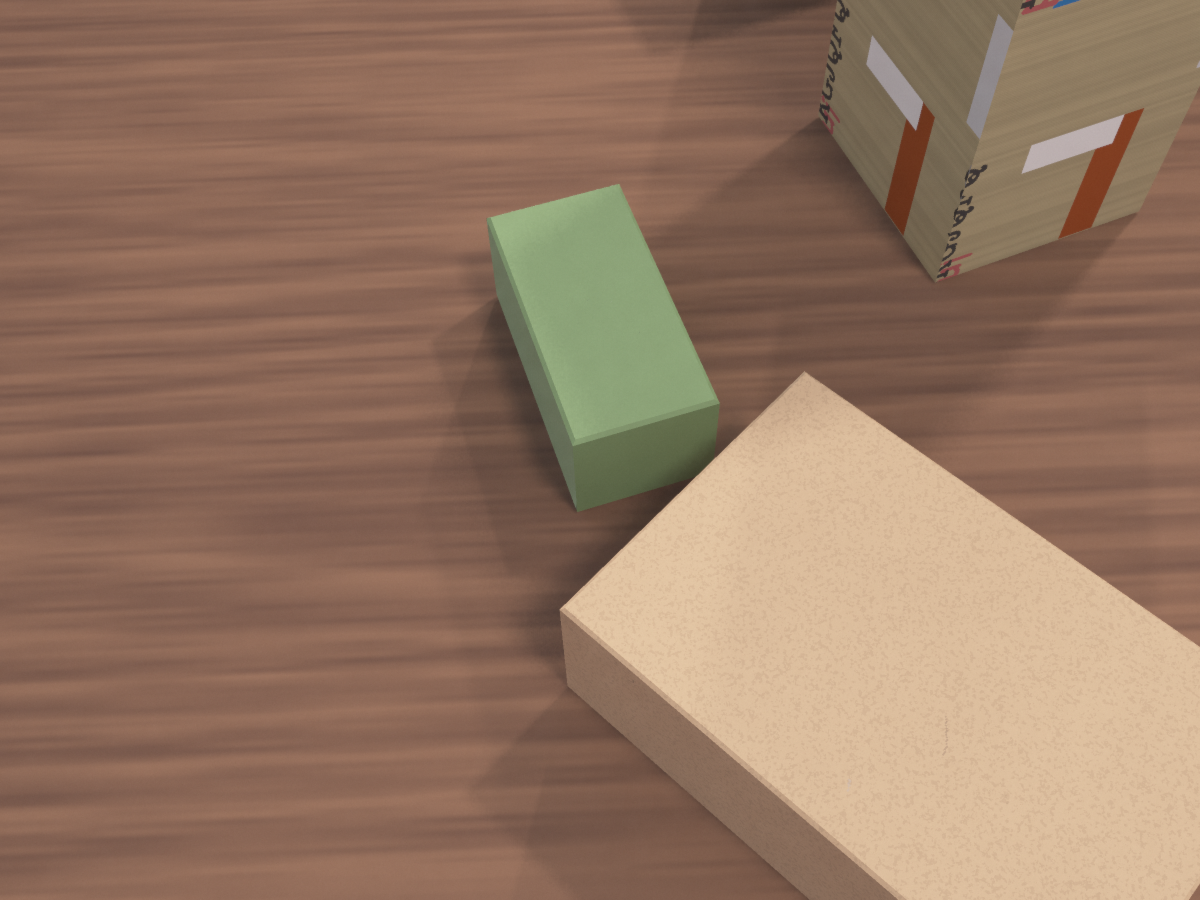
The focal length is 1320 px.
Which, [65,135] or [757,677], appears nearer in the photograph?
[757,677]

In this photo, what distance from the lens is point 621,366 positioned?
12.25 inches

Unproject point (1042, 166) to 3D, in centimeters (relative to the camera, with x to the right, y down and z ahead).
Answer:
(11.3, -7.3, 33.7)

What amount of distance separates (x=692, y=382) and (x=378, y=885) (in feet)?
0.431

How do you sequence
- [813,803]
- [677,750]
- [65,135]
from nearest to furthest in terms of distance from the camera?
1. [813,803]
2. [677,750]
3. [65,135]

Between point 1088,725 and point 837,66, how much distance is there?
0.204 meters

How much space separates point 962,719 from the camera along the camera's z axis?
0.832 ft

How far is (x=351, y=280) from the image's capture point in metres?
0.369

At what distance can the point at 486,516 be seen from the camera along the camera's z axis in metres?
0.328

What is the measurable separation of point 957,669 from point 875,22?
7.00 inches

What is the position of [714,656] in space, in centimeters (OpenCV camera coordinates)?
(2.3, 4.1, 26.1)

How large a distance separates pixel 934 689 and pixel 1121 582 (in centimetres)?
8.5

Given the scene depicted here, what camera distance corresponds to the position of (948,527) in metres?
0.276

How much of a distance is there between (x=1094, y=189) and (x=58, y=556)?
0.286 m

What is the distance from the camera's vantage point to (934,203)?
1.144 feet

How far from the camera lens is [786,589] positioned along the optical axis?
0.882 ft

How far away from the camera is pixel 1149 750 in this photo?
25.0cm

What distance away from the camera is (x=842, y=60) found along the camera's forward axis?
1.216 feet

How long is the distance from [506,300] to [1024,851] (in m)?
0.185

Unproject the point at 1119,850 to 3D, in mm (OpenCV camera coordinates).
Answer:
(95, 73, 240)

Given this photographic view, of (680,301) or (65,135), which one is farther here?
(65,135)

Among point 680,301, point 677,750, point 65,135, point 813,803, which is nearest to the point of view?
point 813,803

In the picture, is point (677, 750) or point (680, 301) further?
point (680, 301)
